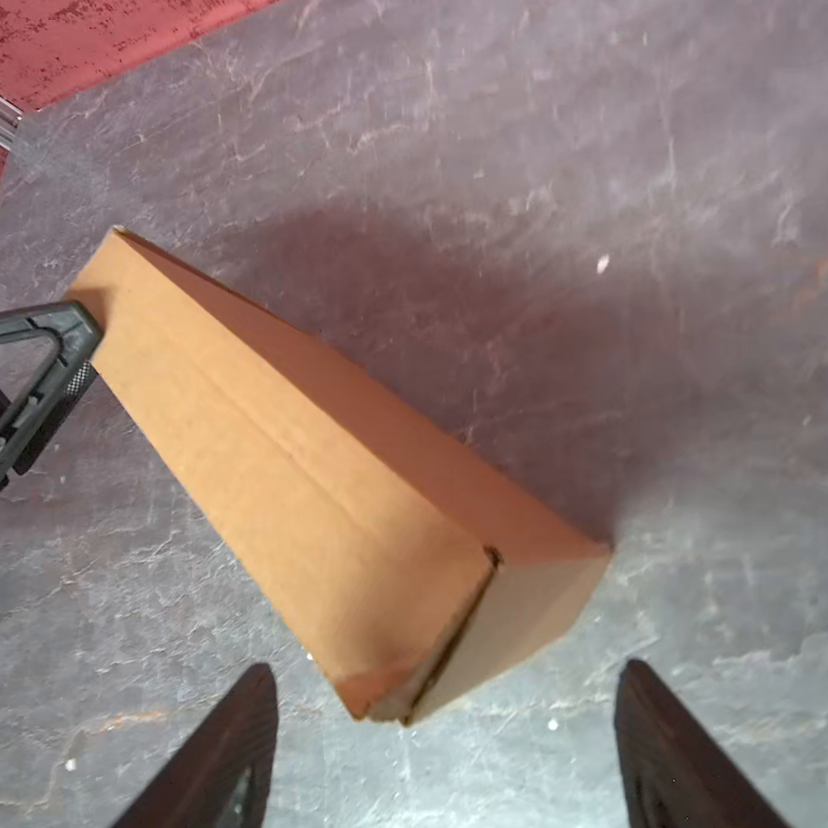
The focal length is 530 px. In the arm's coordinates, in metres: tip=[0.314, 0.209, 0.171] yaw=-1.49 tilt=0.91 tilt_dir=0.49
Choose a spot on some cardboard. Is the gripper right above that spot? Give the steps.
Cardboard: pixel (414, 564)
Going straight down, the gripper lands at: (602, 630)
Gap right in the picture ≈ -0.013 m
Gap up in the picture ≈ 0.021 m
Picture right, in the arm's axes = (cos(yaw), sin(yaw)) = (cos(-1.49), sin(-1.49)) = (0.081, -0.997)
Picture up, in the arm's axes = (-sin(yaw), cos(yaw)) = (0.997, 0.081)
Move = gap right · picture right + gap up · picture up = -0.013 · (0.081, -0.997) + 0.021 · (0.997, 0.081) = (0.020, 0.015) m
Goal = tip + move = (0.314, 0.209) + (0.020, 0.015) = (0.334, 0.224) m
Length of the move = √(0.020² + 0.015²) = 0.025 m
Lined up (within 0.02 m)? 0.025 ≥ 0.02, so no
